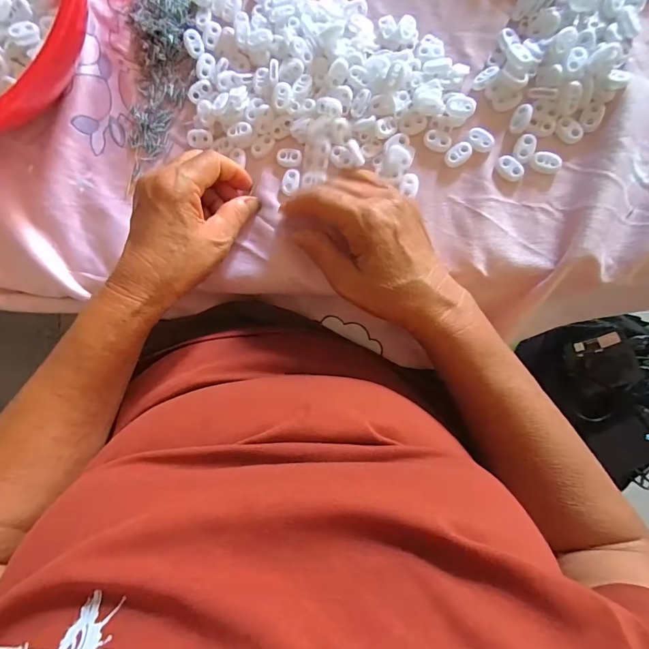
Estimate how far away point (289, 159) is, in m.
0.336
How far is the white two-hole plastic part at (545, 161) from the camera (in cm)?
30.5
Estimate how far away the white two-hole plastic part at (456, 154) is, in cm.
31.8
